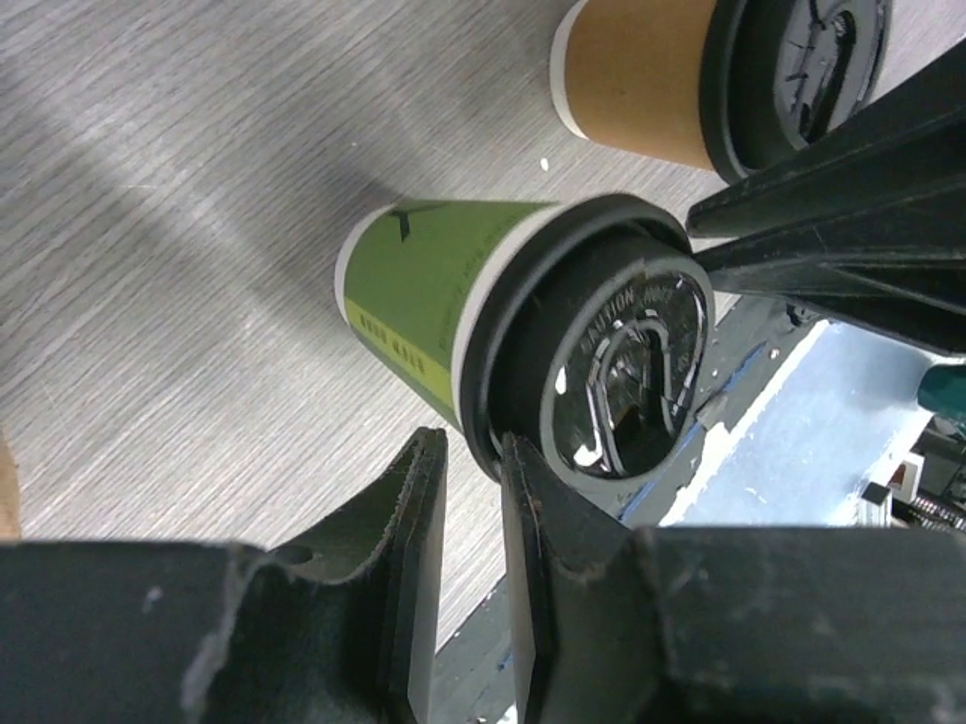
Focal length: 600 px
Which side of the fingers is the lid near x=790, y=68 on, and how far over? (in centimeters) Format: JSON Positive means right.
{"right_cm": 10.3}
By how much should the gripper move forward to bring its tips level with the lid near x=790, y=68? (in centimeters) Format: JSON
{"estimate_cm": 11.3}
